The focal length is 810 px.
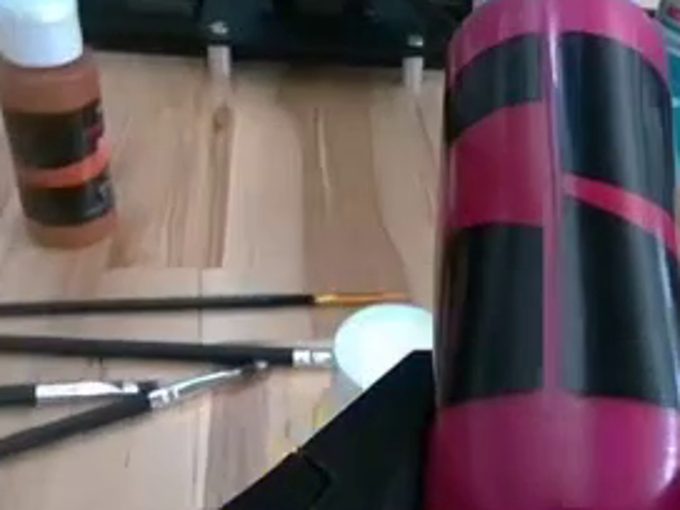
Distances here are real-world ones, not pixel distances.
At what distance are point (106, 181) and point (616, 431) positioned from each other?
0.958ft

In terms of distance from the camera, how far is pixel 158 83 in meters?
0.45

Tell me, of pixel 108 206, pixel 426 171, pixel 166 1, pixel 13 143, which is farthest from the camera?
pixel 166 1

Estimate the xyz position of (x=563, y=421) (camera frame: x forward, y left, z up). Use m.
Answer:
(0.074, -0.021, -0.016)

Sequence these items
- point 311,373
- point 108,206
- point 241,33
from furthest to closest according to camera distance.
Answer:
point 241,33 > point 108,206 > point 311,373

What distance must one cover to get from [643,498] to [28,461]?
0.23 meters

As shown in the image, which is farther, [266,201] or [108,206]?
[266,201]

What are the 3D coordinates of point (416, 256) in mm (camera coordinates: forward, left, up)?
(351, -34, 0)

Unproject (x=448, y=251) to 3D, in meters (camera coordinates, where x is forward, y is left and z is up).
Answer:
(0.094, -0.013, 0.000)

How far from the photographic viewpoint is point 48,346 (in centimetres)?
29.8

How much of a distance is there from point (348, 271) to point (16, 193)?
145 mm

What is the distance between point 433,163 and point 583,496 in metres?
0.34

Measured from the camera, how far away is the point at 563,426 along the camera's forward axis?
74mm

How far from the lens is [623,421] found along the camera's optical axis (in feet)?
0.24

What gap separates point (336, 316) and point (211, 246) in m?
0.07

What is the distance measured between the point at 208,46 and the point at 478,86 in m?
0.36

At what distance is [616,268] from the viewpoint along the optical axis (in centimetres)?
8.2

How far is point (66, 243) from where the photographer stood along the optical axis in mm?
341

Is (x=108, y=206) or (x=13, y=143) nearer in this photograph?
(x=13, y=143)

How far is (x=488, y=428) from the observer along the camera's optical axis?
7.7cm

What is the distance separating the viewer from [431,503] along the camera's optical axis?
8.0 cm

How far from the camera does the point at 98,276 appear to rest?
0.33 metres
